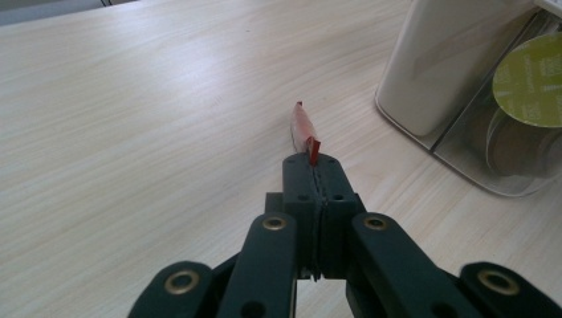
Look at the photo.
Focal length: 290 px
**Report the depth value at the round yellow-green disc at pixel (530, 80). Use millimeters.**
161 mm

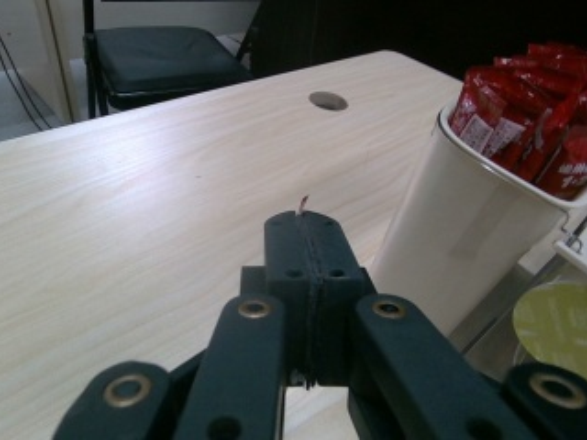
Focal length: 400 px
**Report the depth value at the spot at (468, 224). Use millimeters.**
191 mm

